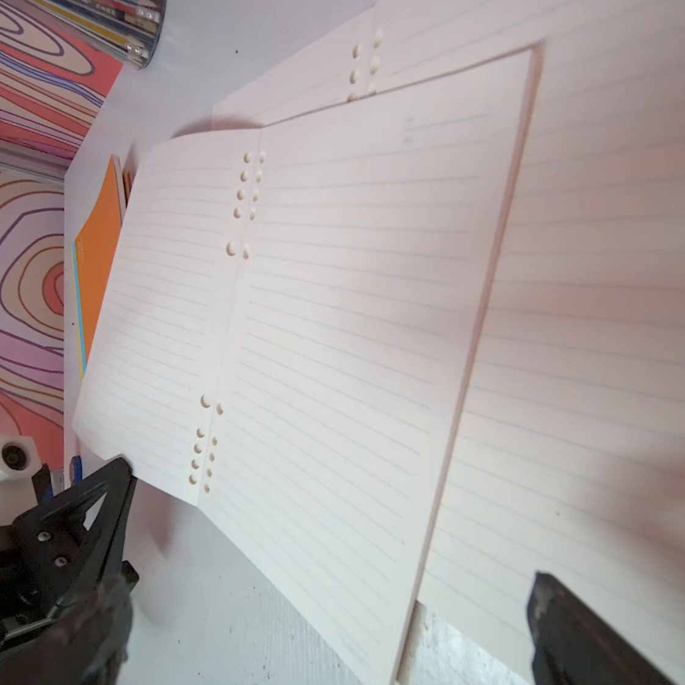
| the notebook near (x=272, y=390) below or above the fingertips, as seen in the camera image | above |
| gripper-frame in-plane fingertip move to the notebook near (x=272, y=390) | left: 4cm; down: 2cm |
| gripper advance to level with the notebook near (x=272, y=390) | 13cm |
